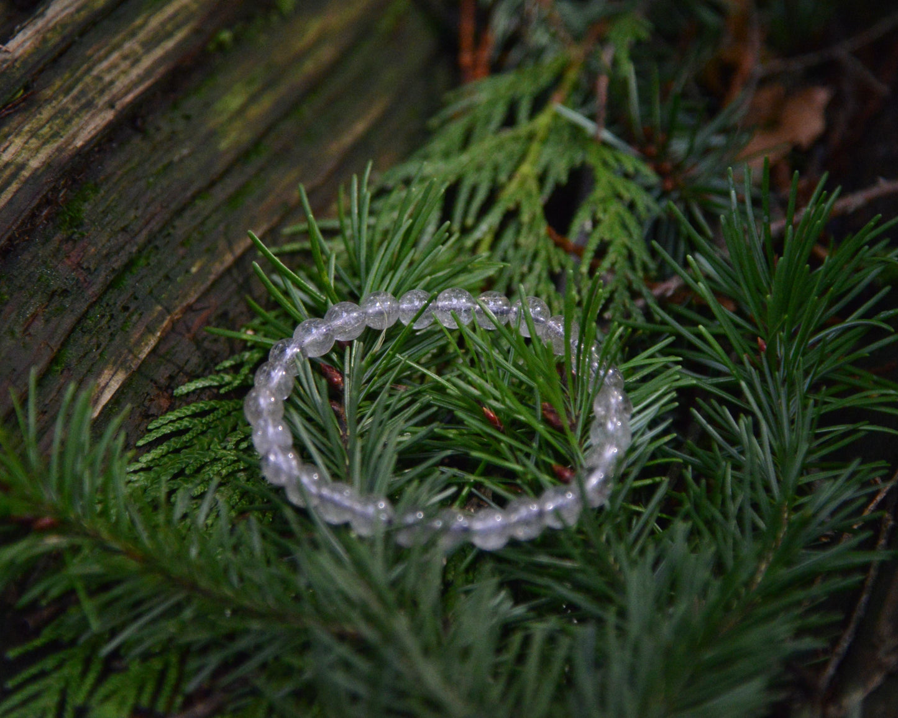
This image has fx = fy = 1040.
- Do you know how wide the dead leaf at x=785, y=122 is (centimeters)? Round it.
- My estimate is 2 centimeters.
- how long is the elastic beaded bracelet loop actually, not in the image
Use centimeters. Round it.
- It comes to about 7 centimeters.
